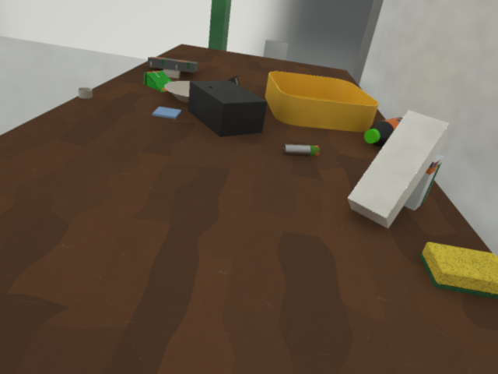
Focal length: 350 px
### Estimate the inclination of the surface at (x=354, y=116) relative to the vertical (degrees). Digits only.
0

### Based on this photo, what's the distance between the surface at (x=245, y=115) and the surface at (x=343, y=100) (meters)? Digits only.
0.476

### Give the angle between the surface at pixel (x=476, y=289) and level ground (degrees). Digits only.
89

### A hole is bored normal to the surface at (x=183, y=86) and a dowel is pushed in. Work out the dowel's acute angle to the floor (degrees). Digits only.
55

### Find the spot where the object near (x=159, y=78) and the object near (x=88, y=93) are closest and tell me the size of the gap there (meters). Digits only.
0.174

